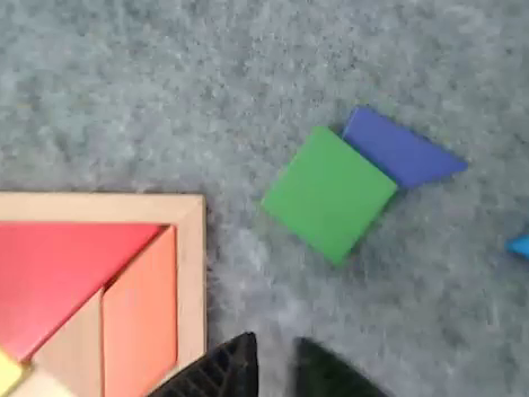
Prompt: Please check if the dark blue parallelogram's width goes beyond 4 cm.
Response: no

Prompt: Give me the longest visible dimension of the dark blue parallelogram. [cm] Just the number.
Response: 4.0

